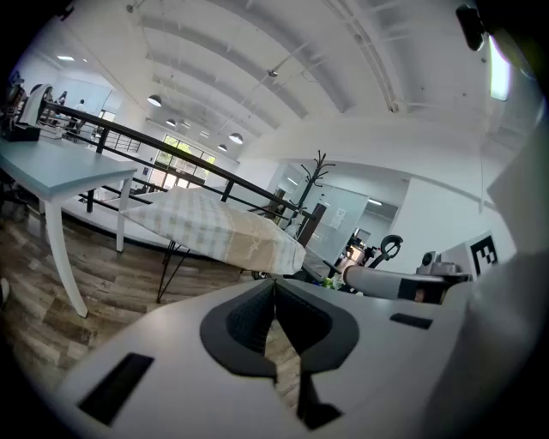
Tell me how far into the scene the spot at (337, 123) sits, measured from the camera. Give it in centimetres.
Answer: 245.1
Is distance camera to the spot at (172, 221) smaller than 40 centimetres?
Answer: nope
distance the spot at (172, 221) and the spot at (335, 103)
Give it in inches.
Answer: 140.9
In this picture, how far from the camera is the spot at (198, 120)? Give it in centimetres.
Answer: 470.6
